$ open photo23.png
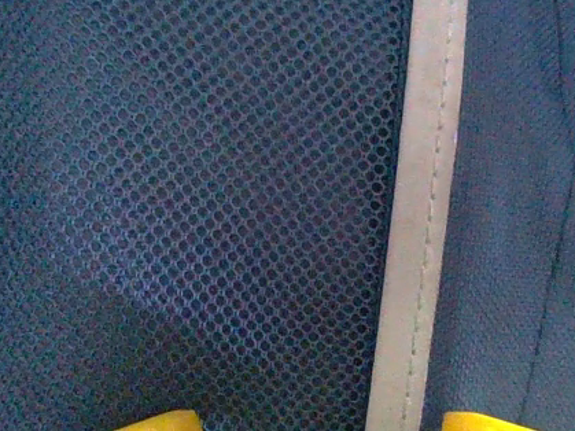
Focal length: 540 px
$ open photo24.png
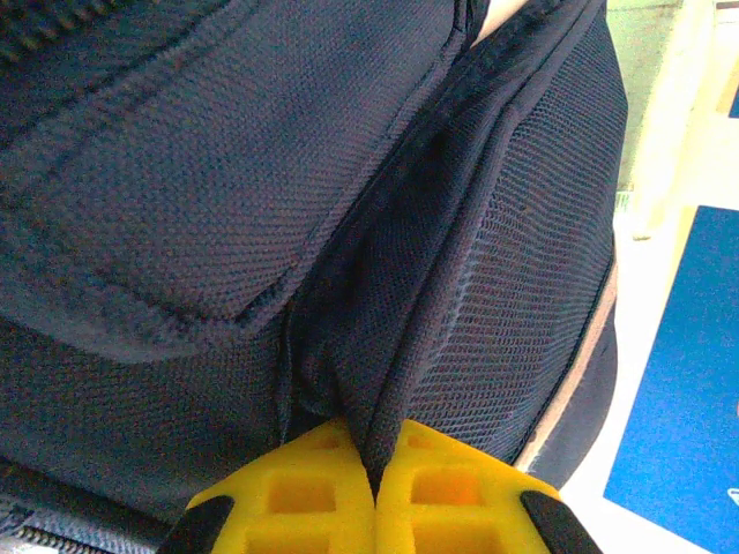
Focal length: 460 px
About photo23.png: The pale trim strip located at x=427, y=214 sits 10.4 centimeters from the camera.
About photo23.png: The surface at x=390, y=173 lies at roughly 10.7 centimeters from the camera.
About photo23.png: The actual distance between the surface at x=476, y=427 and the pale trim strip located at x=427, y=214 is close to 4.1 centimeters.
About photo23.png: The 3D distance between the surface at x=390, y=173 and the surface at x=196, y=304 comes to 4.6 centimeters.
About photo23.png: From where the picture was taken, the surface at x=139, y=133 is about 10.5 centimeters away.
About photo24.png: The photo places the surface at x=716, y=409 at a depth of 56.4 centimeters.
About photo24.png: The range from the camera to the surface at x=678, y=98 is 45.1 centimeters.
